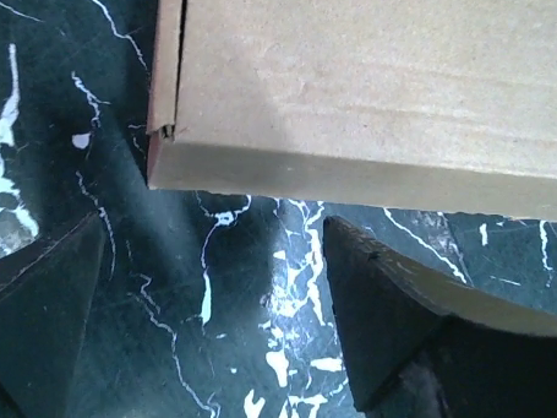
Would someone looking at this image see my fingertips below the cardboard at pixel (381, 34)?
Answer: yes
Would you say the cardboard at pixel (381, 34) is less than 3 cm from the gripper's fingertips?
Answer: no
